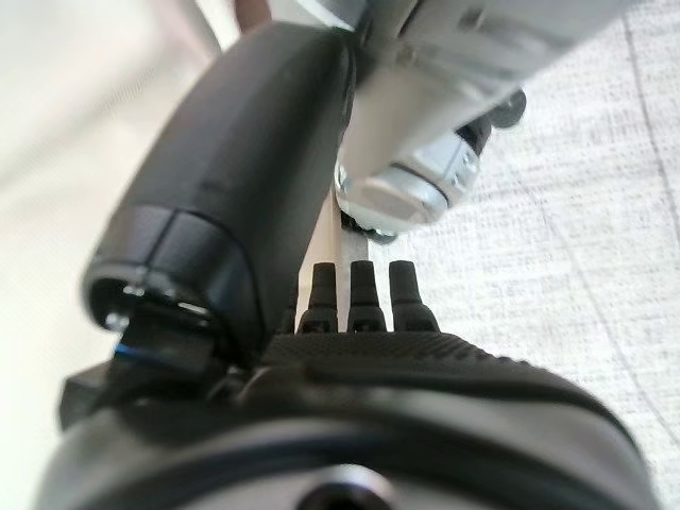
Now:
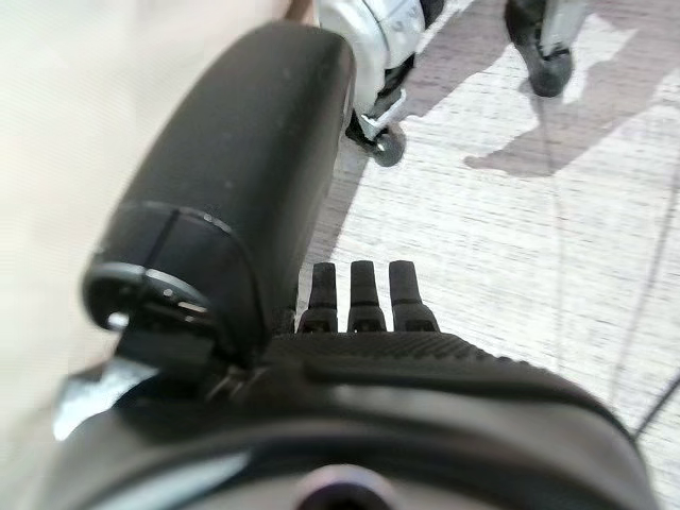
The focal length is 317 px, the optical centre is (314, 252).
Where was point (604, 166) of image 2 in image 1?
[589, 174]
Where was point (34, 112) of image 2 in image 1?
[51, 440]
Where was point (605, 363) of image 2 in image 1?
[670, 354]
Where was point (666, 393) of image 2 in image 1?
out of view
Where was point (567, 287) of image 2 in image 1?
[608, 297]
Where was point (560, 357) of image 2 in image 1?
[630, 365]
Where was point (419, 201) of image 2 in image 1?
[434, 265]
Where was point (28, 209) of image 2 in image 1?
out of view
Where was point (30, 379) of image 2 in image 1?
out of view
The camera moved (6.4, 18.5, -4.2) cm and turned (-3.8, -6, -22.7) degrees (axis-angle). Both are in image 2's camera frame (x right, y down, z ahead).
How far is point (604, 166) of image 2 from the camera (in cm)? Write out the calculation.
In image 1: (589, 174)
Lens distortion: small
With the camera's turn undone = (589, 174) rotated by (3.8, 6, 22.7) degrees = (670, 276)
Parallax in y = 276 - 166 = 110 px
Pixels from centre = 276 - 252 = 24 px
Depth = (focal length * move down - pixels from centre * move ahead) / parallax = (317 * 18.5 - 24 * (-4.2)) / 110 = (5864.5 - (-100.8)) / 110 = 5965.3 / 110 = 54.2 cm
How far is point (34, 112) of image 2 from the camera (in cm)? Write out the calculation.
In image 1: (51, 440)
Lens distortion: small
With the camera's turn undone = (51, 440) rotated by (3.8, 6, 22.7) degrees = (66, 303)
Parallax in y = 303 - 112 = 191 px
Pixels from centre = 303 - 252 = 51 px
Depth = (focal length * move down - pixels from centre * move ahead) / parallax = (317 * 18.5 - 51 * (-4.2)) / 191 = (5864.5 - (-214.2)) / 191 = 6078.7 / 191 = 31.8 cm
